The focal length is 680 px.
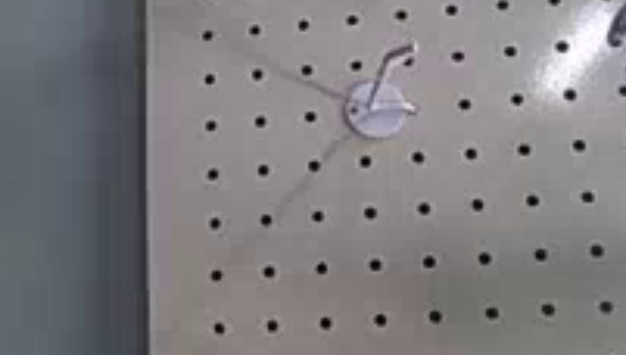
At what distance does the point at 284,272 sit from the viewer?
0.370 metres

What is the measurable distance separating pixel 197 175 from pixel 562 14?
227 mm

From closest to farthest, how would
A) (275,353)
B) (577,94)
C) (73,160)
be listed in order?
(275,353)
(577,94)
(73,160)

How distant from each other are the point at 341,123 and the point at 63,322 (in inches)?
8.26

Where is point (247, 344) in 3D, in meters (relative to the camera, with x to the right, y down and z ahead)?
(-0.036, 0.090, 0.362)

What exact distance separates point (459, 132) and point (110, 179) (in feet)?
0.705

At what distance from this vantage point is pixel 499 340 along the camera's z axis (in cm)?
36.1

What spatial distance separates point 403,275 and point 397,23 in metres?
0.146

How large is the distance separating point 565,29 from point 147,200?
0.256 metres

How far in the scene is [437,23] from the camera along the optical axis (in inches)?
15.74

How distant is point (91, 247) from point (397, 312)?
192mm

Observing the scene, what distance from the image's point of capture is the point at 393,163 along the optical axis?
1.254 ft

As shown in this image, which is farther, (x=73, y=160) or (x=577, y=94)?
(x=73, y=160)

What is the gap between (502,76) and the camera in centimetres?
39.2

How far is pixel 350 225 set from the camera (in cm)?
37.5

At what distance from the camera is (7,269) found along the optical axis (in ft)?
1.355

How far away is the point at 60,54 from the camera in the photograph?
0.442m

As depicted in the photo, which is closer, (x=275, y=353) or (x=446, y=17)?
(x=275, y=353)

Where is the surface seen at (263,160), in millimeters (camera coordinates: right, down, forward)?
(-29, -10, 385)

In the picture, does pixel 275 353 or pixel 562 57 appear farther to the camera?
pixel 562 57

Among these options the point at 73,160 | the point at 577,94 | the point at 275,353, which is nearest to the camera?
the point at 275,353

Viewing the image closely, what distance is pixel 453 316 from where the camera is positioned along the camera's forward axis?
0.364 meters

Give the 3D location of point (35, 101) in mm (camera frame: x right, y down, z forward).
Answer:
(-187, -51, 435)
